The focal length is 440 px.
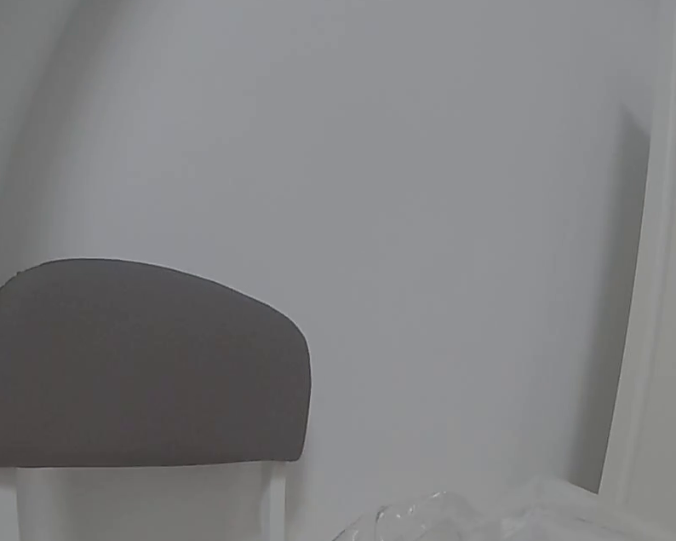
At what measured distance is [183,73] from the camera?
2.117ft

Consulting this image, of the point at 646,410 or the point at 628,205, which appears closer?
the point at 646,410

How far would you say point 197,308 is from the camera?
510 mm

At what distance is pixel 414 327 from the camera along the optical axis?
0.80 meters

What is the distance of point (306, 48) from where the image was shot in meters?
0.73

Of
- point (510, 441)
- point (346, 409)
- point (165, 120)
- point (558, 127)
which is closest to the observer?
point (165, 120)

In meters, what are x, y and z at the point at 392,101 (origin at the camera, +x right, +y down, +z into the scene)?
(0.084, -0.305, 0.795)

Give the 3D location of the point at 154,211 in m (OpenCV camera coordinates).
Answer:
(-0.253, -0.083, 0.628)

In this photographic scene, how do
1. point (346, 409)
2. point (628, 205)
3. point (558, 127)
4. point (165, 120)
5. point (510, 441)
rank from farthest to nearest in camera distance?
point (628, 205) → point (558, 127) → point (510, 441) → point (346, 409) → point (165, 120)

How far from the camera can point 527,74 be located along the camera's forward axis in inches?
37.52

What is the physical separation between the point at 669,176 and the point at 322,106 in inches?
28.32

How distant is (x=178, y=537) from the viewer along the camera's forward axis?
0.60 metres

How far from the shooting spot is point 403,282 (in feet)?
2.60

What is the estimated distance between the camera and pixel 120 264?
1.524 feet

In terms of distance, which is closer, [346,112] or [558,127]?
[346,112]

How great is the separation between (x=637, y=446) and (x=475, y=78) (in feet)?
2.75

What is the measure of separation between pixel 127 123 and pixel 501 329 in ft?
2.52

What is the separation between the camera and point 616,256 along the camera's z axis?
1.10 metres

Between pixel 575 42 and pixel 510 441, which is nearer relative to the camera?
pixel 510 441

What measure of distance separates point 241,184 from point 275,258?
0.392ft

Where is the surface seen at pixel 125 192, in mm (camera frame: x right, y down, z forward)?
(-289, -108, 612)

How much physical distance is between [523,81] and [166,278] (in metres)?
0.87

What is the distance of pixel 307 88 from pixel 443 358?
1.751 feet
